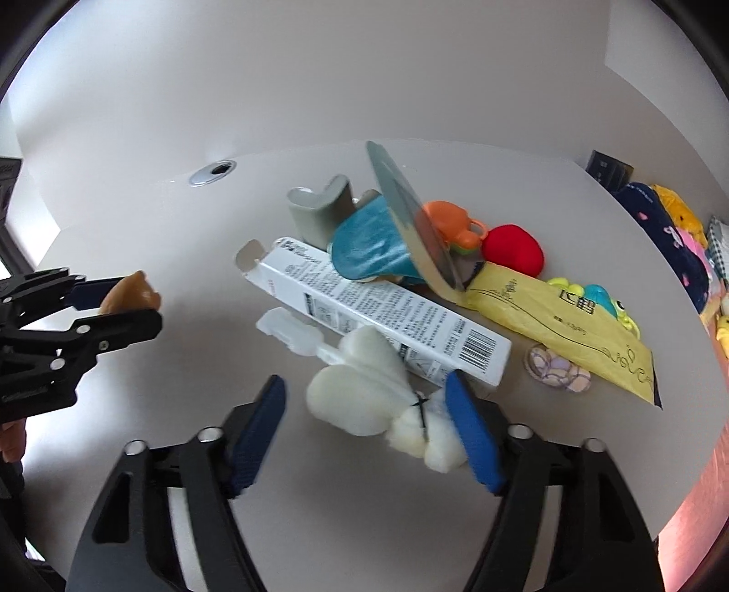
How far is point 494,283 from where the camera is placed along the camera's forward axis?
5.96 inches

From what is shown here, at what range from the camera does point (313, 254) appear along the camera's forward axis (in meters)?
0.154

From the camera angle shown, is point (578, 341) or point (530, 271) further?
point (530, 271)

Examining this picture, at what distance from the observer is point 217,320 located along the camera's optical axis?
16.0 centimetres

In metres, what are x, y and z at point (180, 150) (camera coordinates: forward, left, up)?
(0.274, 0.252, 0.213)

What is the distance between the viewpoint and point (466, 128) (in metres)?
0.319

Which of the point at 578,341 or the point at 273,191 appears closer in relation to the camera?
the point at 578,341

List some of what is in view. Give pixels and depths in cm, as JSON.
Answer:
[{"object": "orange toy", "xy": [451, 223], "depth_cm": 17.3}, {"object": "yellow bag", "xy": [561, 319], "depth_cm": 12.4}, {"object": "grey holder", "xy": [319, 214], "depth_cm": 13.7}, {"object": "red plush", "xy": [513, 248], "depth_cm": 17.0}, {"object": "long white carton", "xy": [378, 314], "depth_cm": 13.1}, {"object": "white plush toy", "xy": [360, 396], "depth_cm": 10.9}]

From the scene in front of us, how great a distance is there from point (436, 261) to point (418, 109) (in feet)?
0.982

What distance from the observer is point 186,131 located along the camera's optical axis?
0.255 meters

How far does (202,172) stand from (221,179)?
0.054 m

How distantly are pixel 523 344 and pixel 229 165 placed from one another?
365mm

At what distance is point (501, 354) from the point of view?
0.389 feet

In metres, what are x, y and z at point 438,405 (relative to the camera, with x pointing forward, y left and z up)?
(0.109, -0.030, -0.041)

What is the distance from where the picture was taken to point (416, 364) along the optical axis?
0.434 ft

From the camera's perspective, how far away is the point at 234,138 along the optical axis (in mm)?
287

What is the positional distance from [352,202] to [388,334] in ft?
0.241

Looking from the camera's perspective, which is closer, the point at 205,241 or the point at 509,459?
the point at 509,459
